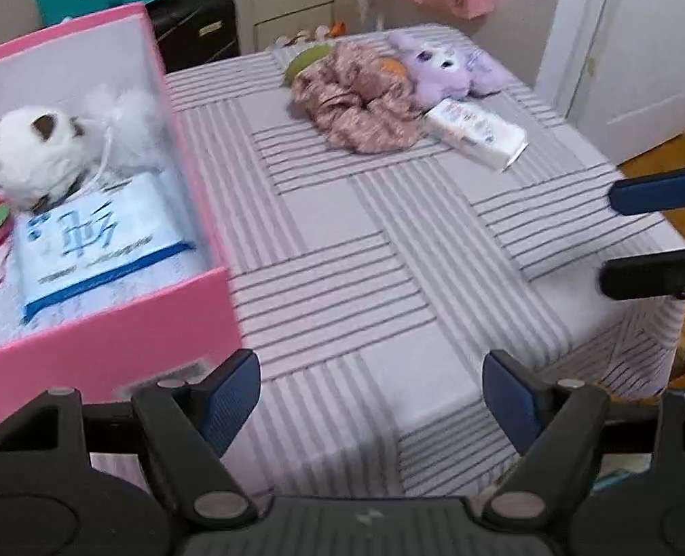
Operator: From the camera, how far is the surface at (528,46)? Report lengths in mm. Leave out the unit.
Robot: 913
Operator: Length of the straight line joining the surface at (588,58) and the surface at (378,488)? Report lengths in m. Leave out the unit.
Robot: 1.026
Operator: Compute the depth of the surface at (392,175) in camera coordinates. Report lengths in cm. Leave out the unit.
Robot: 37.9
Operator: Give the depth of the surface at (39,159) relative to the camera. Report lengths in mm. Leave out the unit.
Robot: 304
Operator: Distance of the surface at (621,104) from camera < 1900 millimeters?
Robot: Yes.
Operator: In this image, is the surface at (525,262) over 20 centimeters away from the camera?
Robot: Yes.
